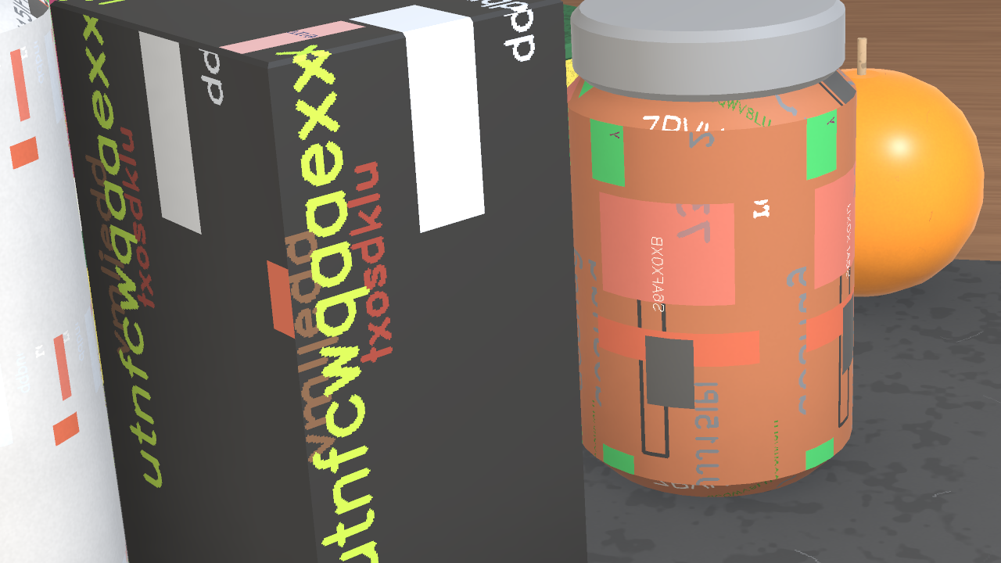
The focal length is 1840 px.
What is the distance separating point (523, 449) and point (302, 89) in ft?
0.295

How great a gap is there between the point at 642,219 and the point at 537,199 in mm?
58

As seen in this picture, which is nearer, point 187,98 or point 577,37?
point 187,98

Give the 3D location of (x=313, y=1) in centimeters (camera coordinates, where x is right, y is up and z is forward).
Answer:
(-3.5, 5.2, 34.2)

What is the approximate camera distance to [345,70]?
307 mm

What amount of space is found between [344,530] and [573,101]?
0.121 metres

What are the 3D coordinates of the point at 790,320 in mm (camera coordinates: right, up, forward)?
(63, -8, 400)

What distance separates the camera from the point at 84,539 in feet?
1.185

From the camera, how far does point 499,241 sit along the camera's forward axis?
0.337 m

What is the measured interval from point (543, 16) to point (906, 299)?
0.229m

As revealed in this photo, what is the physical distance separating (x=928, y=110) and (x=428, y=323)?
0.722ft

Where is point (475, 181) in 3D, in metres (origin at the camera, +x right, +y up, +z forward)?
(-0.004, 0.018, 0.330)

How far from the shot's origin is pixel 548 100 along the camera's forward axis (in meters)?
0.336

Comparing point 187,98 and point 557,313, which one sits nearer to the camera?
point 187,98

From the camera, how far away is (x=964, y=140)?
50.4cm

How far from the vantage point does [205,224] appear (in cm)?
32.9

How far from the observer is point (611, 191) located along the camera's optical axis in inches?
15.62

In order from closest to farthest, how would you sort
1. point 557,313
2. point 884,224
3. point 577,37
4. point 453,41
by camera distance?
point 453,41
point 557,313
point 577,37
point 884,224

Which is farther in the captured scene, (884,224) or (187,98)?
(884,224)

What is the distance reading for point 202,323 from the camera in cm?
34.0

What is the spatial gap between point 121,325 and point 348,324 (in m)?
0.070

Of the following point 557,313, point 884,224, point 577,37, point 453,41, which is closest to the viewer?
point 453,41

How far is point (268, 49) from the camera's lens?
1.005 feet
